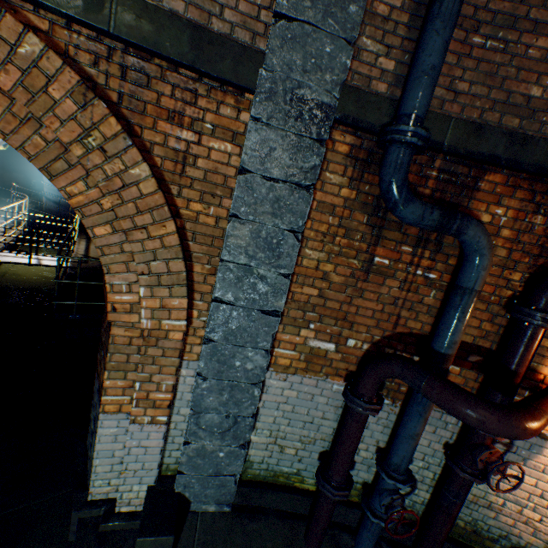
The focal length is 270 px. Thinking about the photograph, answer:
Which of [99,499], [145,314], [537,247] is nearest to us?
[145,314]

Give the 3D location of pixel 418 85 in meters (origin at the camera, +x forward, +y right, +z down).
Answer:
(2.03, 1.07, -1.40)

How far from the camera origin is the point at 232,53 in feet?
6.92

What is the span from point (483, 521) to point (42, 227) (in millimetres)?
19993

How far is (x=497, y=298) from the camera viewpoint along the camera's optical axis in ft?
8.92

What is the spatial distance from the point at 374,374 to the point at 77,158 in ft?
10.0

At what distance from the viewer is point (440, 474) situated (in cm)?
311

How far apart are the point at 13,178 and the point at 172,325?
30172 millimetres

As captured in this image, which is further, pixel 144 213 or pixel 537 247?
pixel 537 247

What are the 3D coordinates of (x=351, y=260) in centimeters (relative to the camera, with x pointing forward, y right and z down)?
(275, 78, -13)

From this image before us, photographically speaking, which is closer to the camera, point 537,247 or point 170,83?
point 170,83

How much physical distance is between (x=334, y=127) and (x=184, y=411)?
3184mm

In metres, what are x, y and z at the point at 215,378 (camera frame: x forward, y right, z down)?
(2.66, -0.57, 1.01)

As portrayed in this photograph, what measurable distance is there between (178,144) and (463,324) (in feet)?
9.60

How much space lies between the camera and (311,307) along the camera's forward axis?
2.84m

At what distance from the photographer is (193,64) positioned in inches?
81.3

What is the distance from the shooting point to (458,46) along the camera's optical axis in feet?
7.79

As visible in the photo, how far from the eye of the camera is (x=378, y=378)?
8.31 ft

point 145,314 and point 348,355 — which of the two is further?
point 348,355

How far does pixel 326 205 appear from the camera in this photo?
2617 millimetres

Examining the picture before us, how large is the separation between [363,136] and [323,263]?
1.22 m

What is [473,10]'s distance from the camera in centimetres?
232

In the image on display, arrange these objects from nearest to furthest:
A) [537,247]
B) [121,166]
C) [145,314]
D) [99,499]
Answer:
1. [121,166]
2. [145,314]
3. [537,247]
4. [99,499]
